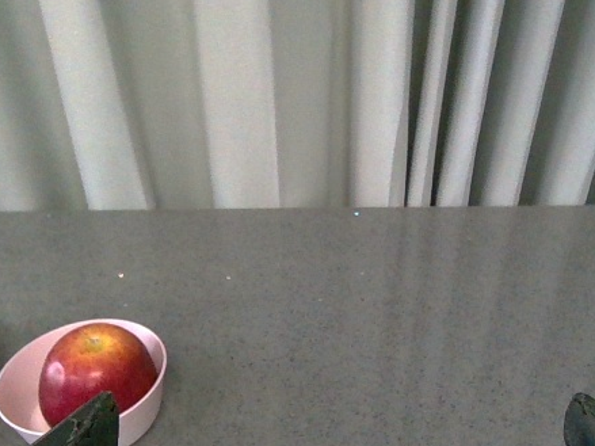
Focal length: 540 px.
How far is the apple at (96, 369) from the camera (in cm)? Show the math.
Physical span ≈ 7.6 cm
Opposite edges: (39, 380), (152, 359)
Span in pixels = √((152 − 39)² + (380 − 359)²) = 115 px
Depth = focal length × physical span ÷ span in pixels = 540 × 7.6 ÷ 115 = 35.7 cm
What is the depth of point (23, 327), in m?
0.508
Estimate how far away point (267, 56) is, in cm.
60.3
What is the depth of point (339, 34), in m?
0.621
